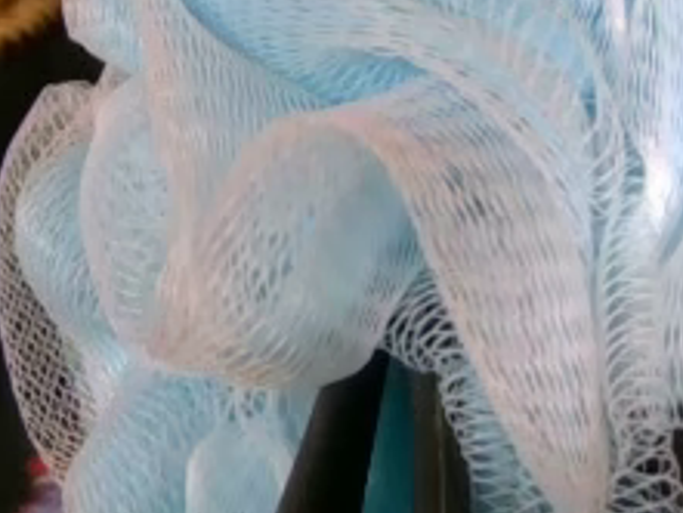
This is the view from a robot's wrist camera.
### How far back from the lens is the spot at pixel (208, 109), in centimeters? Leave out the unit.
10.4

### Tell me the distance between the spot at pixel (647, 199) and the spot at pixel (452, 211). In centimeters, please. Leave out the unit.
1.8

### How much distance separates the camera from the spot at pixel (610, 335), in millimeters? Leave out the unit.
88

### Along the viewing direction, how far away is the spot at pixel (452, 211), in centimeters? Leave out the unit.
8.9

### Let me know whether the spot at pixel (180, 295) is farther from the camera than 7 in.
No

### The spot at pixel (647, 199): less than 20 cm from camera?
Yes

